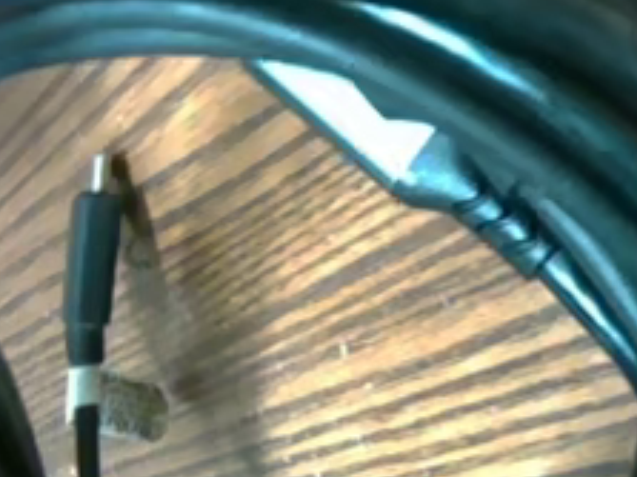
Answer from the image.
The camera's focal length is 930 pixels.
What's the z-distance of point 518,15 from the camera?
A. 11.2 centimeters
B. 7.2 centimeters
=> B
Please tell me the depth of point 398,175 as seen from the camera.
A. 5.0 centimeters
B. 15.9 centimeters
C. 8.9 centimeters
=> C
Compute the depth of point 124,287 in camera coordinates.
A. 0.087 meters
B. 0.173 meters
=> B
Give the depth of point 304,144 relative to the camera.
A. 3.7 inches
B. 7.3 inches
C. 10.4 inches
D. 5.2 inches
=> D
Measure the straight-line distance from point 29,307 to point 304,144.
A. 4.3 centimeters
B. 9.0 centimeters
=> B
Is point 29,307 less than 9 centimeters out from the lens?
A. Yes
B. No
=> B
